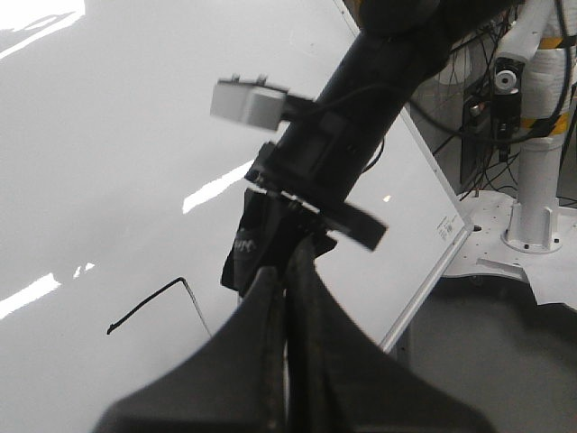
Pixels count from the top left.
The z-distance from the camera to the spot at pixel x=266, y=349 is seven centimetres.
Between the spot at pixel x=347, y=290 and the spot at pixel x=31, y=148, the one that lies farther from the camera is the spot at pixel x=347, y=290.
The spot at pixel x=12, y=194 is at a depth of thirty-six centimetres.
